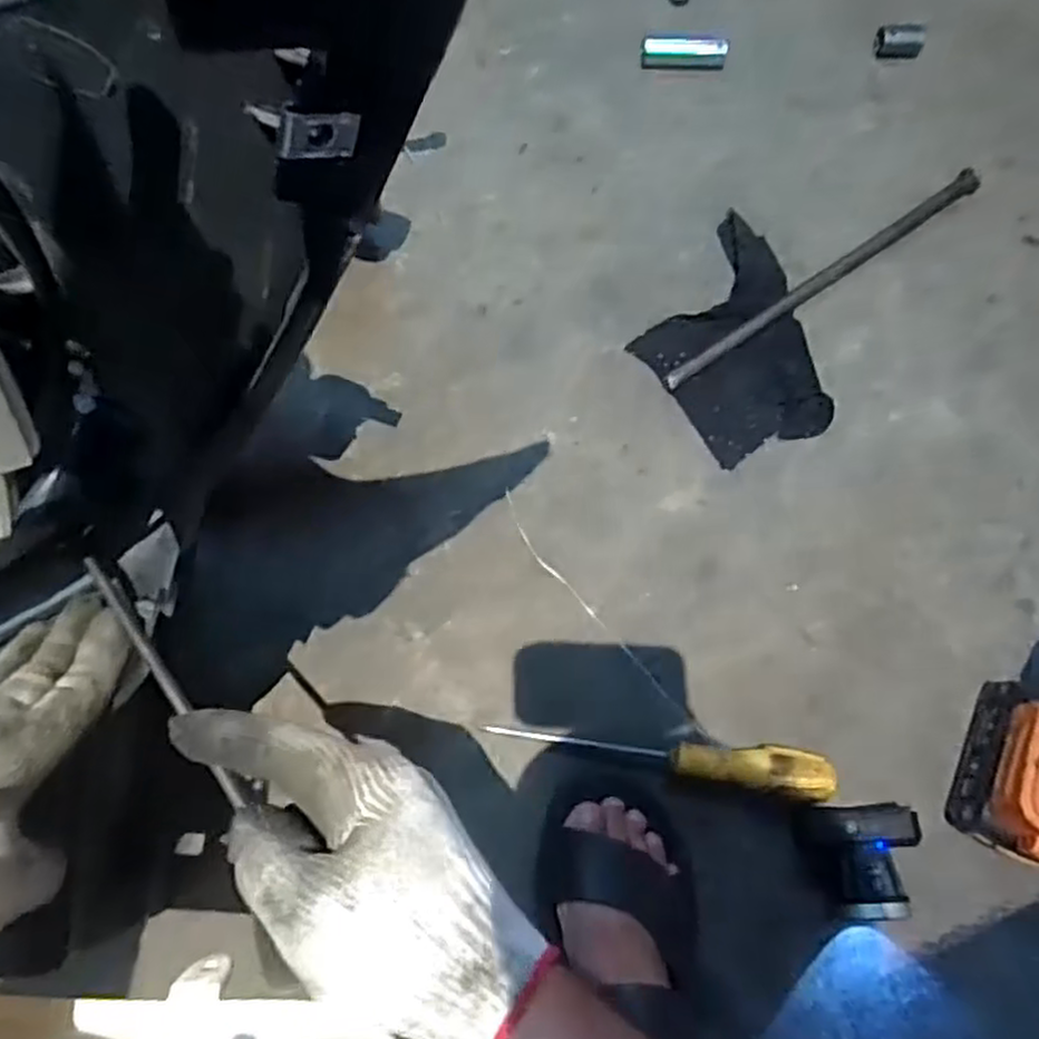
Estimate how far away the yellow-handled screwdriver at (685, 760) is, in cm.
54.4
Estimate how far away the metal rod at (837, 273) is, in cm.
66.2
